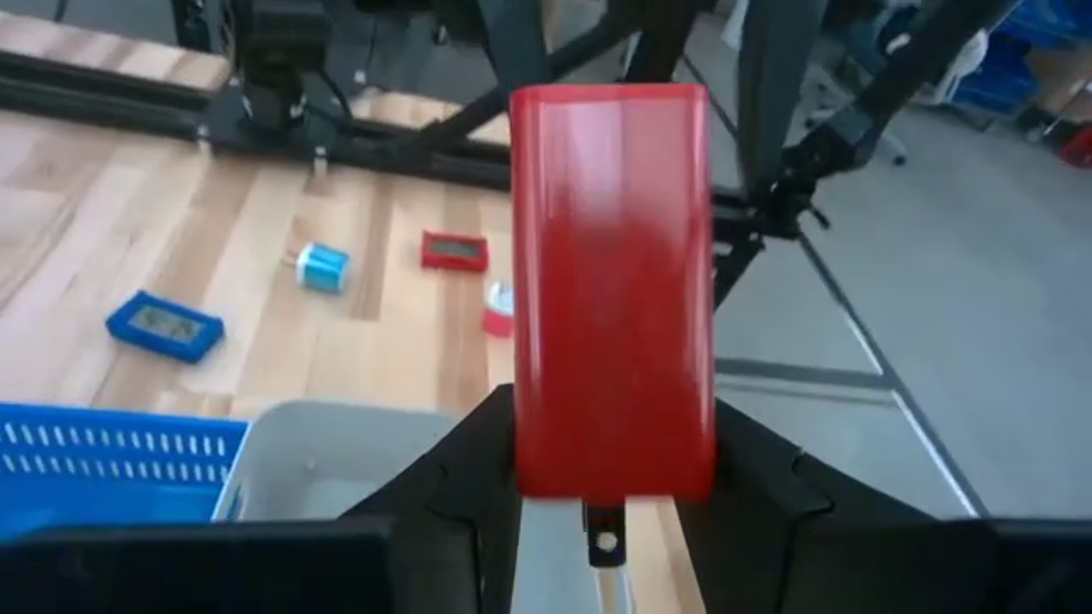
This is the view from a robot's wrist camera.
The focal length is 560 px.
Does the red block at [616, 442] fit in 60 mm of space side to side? Yes
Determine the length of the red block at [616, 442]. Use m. Approx. 0.060 m
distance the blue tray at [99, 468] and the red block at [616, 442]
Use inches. Approx. 14.0 in
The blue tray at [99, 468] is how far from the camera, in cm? Approx. 30.7 cm
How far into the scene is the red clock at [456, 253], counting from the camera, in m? Approx. 0.521 m
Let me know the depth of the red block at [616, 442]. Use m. Approx. 0.078 m
